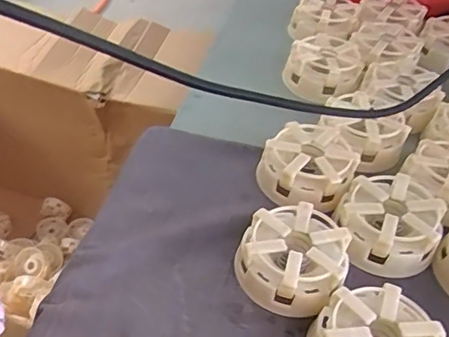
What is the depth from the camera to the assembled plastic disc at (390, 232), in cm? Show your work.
Opposite edges: (333, 214), (445, 214)
True size across the view ≈ 7.3 cm
Size in pixels = 445 − 333 = 112 px
Focal length ≈ 530 px
Distance from the camera = focal length × true size / size in pixels = 530 × 7.3 / 112 = 34.5 cm
